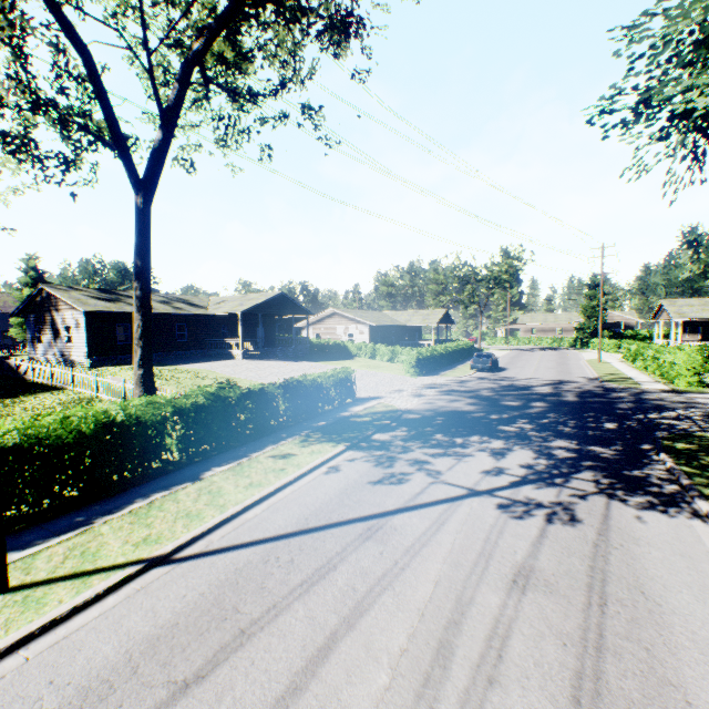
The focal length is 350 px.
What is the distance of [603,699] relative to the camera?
3793mm

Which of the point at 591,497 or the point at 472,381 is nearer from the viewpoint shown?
the point at 591,497

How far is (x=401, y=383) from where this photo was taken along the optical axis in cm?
2548

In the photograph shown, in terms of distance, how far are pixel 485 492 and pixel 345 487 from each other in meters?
3.44

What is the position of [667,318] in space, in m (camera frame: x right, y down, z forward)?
(35.75, -4.11, 40.50)

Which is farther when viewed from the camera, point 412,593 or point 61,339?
point 61,339

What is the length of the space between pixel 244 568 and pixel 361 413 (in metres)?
10.6

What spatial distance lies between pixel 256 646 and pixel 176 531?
334cm

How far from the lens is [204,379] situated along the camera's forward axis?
2162 cm

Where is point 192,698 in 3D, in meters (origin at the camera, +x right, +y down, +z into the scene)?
(-1.77, 3.76, 3.88)

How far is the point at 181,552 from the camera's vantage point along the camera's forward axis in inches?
255

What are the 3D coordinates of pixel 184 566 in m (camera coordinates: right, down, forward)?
(-2.92, 3.64, 6.08)

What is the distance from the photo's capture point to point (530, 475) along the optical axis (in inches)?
373

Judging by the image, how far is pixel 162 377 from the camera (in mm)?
21484

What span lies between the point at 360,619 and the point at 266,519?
10.9ft

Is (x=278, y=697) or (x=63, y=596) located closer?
(x=278, y=697)

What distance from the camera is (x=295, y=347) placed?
1501 inches

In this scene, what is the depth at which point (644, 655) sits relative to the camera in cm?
430

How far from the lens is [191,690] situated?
13.0 feet

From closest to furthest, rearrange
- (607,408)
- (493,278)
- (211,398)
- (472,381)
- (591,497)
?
(591,497), (211,398), (607,408), (472,381), (493,278)

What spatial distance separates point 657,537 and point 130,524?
10281 millimetres

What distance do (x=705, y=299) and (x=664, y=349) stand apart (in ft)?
77.5

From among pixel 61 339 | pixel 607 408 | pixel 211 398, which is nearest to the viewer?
pixel 211 398
